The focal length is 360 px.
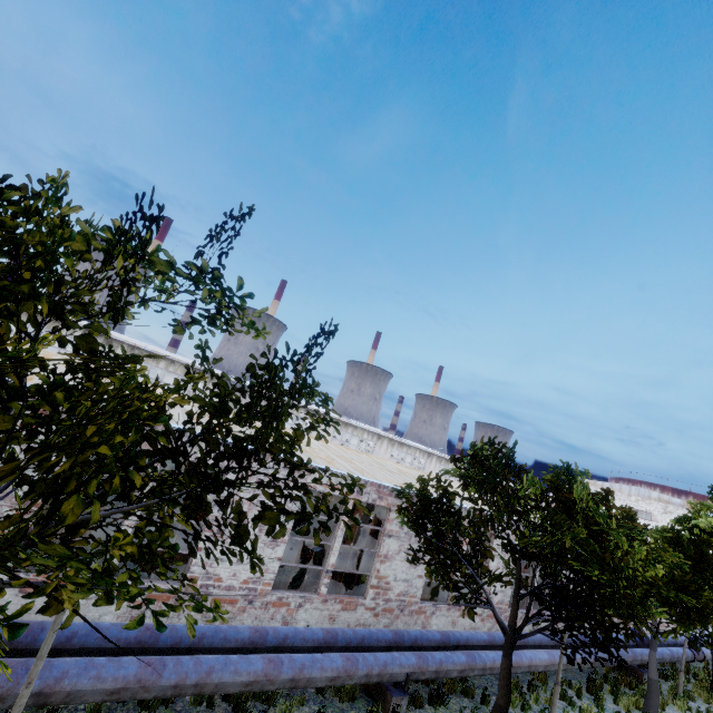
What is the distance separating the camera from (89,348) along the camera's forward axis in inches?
120

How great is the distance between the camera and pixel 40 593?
2.76 meters

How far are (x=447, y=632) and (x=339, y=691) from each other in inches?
170

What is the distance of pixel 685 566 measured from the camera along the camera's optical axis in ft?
27.1

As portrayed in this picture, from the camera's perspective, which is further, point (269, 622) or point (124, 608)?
point (269, 622)

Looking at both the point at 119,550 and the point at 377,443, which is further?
the point at 377,443

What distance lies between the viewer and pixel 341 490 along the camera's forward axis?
3723 millimetres

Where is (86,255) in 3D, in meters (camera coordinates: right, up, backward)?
(-3.65, 1.36, -4.82)

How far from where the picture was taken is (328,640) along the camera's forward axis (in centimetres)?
917

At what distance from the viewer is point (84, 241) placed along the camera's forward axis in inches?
186

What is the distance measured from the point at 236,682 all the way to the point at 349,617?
19.9 feet

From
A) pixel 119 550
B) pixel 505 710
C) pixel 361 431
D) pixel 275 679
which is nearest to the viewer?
pixel 119 550

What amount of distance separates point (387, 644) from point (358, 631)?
3.29 feet

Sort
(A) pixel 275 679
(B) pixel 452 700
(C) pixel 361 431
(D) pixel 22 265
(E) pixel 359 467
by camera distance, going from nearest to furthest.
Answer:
(D) pixel 22 265, (A) pixel 275 679, (B) pixel 452 700, (E) pixel 359 467, (C) pixel 361 431

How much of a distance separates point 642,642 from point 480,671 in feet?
47.4

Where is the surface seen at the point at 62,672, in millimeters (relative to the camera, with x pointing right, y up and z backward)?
(-4699, -5056, -5707)

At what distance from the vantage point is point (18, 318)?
2.62 meters

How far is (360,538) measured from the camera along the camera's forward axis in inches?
627

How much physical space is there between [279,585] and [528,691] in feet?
30.4

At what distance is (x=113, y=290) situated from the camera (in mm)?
5906

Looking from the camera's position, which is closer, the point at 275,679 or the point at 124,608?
the point at 275,679

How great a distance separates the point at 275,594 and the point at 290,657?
3233 millimetres

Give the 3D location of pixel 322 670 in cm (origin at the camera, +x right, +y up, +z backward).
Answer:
(-76, -700, -795)
